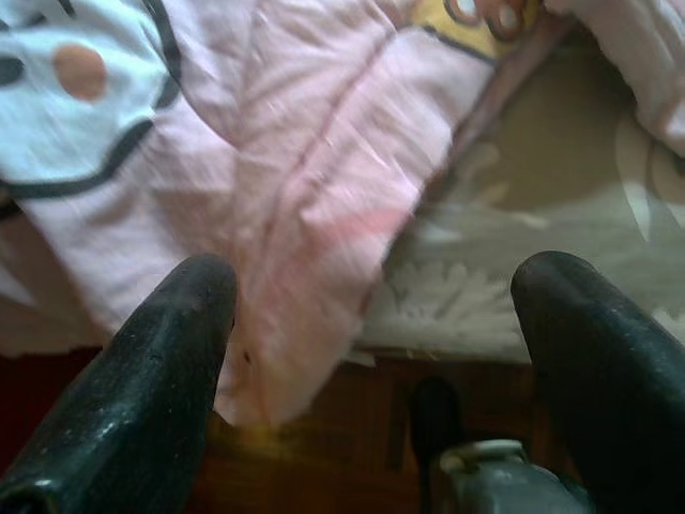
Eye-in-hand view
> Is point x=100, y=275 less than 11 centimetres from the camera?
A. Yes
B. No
B
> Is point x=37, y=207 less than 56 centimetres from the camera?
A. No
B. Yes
B
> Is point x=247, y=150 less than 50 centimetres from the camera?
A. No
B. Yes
B
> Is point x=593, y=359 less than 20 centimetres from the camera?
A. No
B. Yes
B
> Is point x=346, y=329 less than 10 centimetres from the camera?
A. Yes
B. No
B
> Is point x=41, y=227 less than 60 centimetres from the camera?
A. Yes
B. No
A
